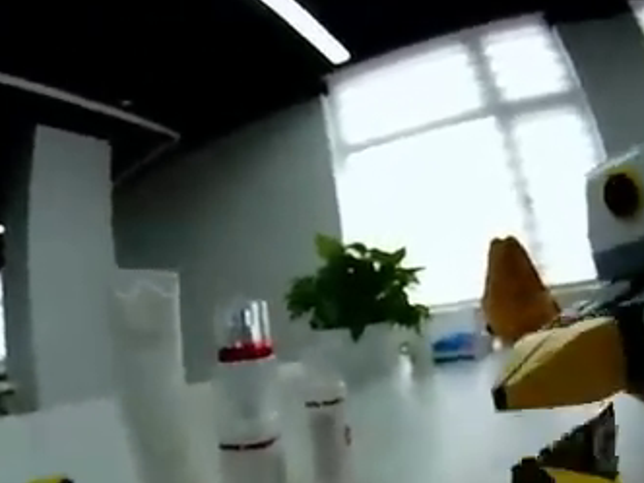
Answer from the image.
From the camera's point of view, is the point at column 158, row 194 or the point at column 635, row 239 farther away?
The point at column 158, row 194
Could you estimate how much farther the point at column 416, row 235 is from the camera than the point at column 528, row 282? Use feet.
Approx. 4.3 ft
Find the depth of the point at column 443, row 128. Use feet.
Approx. 8.3 ft
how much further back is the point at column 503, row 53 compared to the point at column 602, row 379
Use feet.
Approx. 7.4 ft
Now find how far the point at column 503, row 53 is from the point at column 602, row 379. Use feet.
Approx. 9.4 ft
